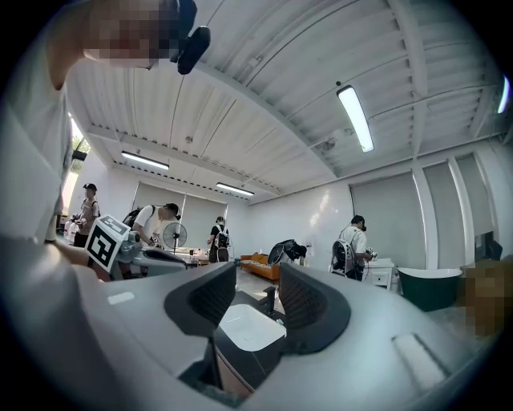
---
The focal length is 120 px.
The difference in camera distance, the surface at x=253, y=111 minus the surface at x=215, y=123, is -0.7 ft.
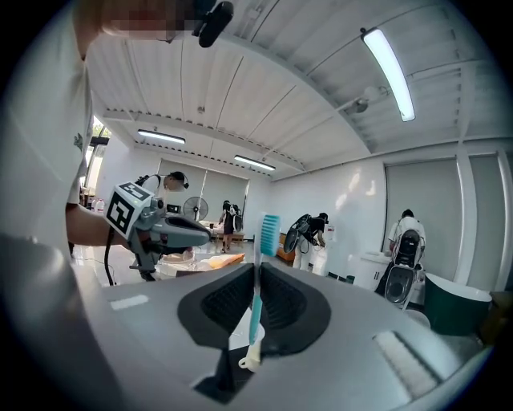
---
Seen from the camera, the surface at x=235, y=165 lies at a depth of 14.6 ft.
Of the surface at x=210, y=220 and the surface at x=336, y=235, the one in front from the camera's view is the surface at x=336, y=235.
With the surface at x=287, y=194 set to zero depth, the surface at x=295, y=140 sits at -5.9 ft.
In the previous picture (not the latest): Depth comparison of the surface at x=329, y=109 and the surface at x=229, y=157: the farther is the surface at x=229, y=157.
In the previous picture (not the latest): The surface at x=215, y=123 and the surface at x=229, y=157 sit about 2.8 ft from each other.
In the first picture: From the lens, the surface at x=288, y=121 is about 4.8 ft away.
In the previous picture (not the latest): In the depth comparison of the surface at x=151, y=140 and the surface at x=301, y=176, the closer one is the surface at x=151, y=140.
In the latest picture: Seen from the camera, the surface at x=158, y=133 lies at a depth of 6.4 ft.
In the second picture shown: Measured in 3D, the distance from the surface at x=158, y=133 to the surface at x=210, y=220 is 10.4 ft.
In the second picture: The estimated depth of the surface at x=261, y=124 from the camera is 6.5 ft.
